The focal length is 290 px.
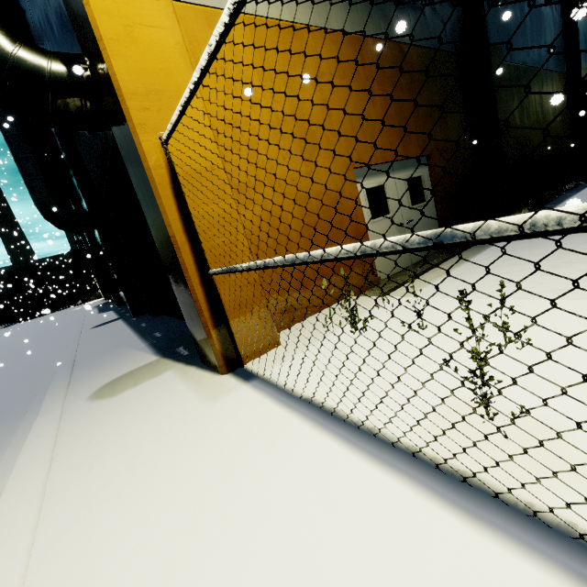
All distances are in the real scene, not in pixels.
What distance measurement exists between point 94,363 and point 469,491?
745 cm

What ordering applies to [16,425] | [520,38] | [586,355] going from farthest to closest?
[520,38] → [16,425] → [586,355]

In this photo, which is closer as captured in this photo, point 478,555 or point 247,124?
point 478,555

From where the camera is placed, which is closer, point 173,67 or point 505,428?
point 505,428

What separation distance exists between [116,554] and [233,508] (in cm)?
74

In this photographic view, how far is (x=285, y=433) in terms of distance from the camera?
2.45m

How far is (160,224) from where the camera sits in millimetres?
3697

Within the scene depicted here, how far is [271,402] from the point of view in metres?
2.97

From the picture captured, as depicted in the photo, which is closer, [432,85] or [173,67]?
[173,67]

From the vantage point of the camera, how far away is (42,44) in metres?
9.16

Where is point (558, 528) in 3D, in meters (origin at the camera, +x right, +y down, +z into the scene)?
(1.18, 1.05, 1.31)

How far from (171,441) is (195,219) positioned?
8.23 feet

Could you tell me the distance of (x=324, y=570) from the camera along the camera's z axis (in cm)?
141

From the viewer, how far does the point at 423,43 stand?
7289mm

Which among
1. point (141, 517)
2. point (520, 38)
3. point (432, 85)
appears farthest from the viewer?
point (520, 38)

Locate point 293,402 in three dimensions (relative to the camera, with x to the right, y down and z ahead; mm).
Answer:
(-4, 1060, 2863)

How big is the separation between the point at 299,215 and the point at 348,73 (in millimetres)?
3202

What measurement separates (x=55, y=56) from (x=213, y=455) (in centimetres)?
542

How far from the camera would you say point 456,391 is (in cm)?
236

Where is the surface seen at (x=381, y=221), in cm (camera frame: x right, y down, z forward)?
(199, -164, 668)

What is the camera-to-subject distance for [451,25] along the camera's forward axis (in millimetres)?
8039

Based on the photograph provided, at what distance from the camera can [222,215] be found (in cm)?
389

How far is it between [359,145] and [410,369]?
16.3 feet
